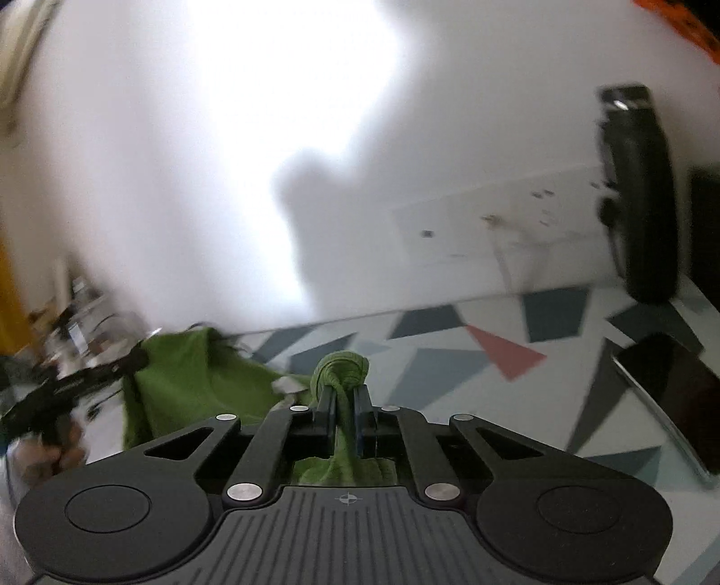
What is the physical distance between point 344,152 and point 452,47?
0.217 m

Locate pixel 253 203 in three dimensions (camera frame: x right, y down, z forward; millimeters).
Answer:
(-157, -187, 546)

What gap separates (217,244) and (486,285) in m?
0.497

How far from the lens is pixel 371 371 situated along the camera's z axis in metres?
0.406

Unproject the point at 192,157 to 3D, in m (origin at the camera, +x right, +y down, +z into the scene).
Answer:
(-0.289, -0.294, 0.545)

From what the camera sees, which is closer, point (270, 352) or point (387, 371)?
point (387, 371)

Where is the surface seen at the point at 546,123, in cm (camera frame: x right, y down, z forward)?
(24.9, -23.2, 31.2)

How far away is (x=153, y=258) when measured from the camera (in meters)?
0.742

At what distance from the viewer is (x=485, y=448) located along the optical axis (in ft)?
0.229

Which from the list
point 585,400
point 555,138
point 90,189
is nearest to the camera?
point 585,400

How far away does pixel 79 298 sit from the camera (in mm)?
835

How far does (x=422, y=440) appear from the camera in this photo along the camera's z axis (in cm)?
7.7

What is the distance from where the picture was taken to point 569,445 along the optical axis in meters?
0.201

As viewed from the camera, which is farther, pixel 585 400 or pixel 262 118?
pixel 262 118

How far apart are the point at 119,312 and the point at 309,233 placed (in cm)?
78.3

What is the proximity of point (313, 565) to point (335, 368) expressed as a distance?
0.104 meters

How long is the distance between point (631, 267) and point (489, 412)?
0.259 meters

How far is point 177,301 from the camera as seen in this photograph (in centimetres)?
77.5

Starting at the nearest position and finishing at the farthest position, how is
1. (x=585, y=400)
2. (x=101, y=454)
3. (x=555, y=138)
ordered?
(x=585, y=400), (x=555, y=138), (x=101, y=454)

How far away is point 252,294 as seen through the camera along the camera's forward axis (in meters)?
0.650

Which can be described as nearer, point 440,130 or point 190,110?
point 440,130

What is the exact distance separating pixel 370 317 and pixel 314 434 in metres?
0.458

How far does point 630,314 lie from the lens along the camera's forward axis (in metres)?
0.277
